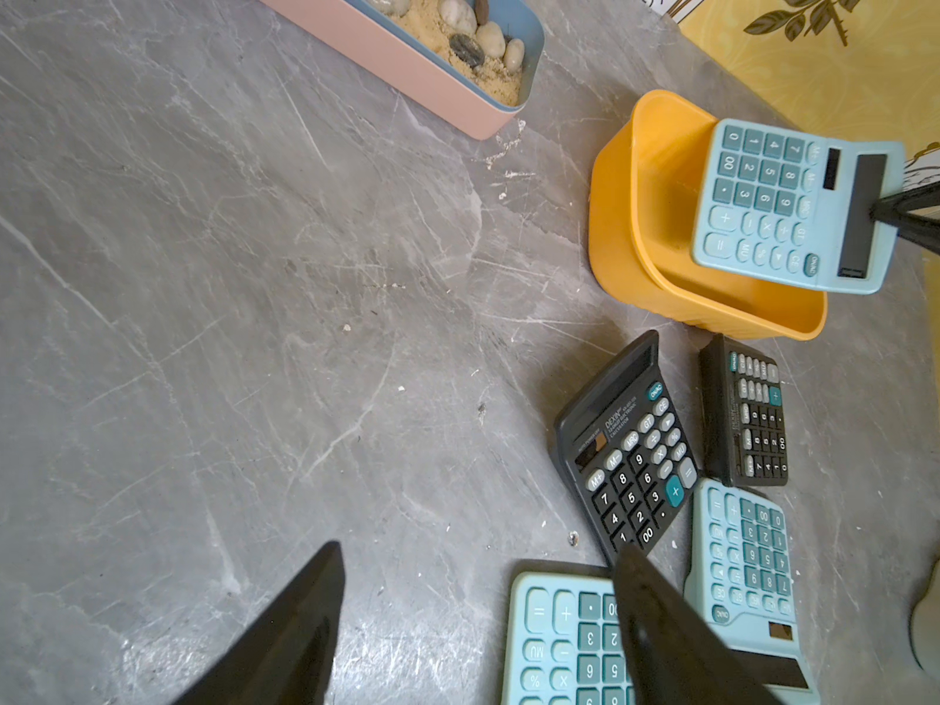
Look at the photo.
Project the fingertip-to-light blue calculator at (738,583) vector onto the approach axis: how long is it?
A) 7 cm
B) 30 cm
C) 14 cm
C
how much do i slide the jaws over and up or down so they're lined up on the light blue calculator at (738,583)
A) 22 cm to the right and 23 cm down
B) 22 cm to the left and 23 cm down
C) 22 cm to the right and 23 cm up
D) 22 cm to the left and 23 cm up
A
